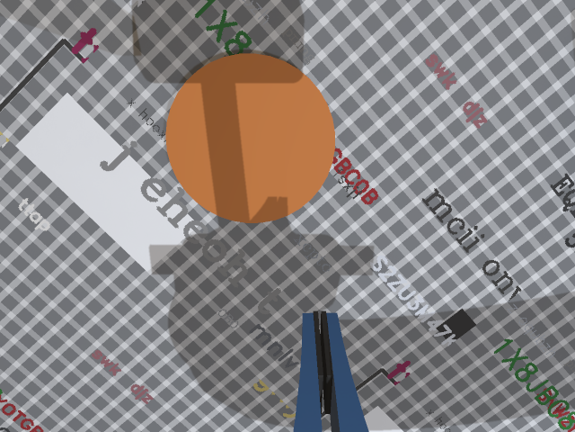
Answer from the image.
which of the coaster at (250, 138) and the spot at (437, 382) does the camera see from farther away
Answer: spot at (437, 382)
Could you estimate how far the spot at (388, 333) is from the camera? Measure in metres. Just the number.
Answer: 0.332
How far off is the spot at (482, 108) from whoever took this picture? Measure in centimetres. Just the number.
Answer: 29.2
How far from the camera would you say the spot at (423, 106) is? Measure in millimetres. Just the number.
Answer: 292
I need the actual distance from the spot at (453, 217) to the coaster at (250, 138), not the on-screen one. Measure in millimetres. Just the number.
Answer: 128
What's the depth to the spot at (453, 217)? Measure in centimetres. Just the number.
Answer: 31.0
